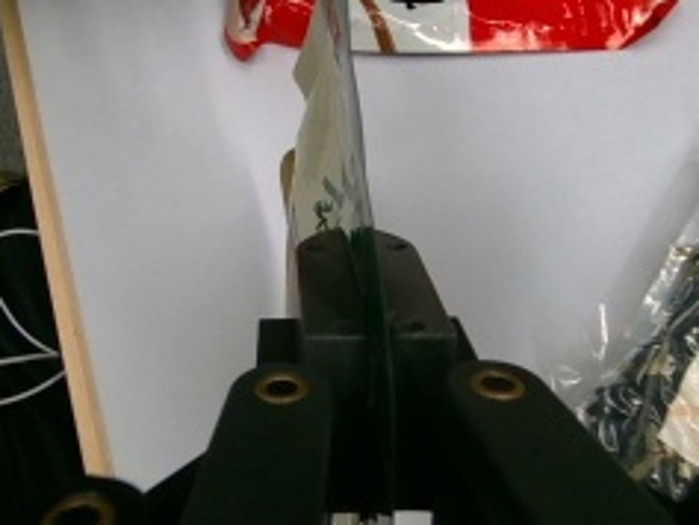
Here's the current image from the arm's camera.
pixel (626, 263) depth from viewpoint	280 mm
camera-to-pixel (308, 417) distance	65 mm
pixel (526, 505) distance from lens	55 mm
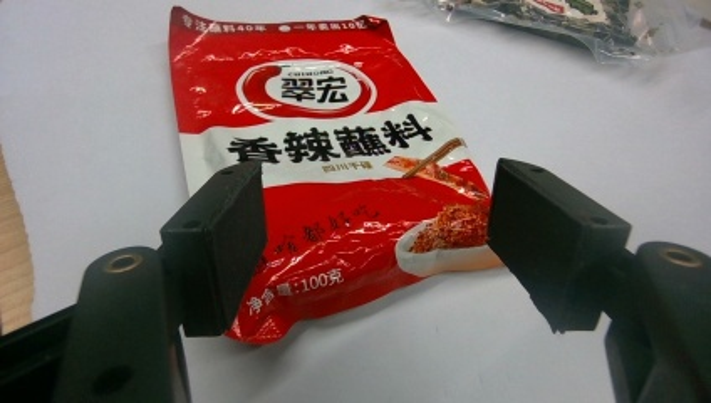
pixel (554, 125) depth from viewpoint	238 mm
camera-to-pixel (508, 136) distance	226 mm
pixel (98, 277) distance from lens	67 mm
